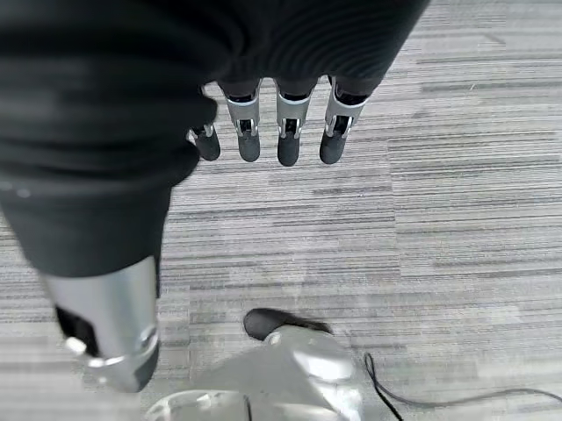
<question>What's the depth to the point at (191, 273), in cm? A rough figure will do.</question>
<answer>~59 centimetres.</answer>
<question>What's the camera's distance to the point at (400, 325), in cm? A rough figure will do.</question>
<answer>~56 centimetres.</answer>
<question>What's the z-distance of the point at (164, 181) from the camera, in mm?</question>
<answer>~62 millimetres.</answer>
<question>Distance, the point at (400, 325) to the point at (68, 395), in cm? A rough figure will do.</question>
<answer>~72 centimetres.</answer>
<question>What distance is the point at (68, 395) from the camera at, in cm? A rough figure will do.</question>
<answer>~60 centimetres.</answer>
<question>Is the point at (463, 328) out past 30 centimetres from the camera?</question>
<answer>Yes.</answer>
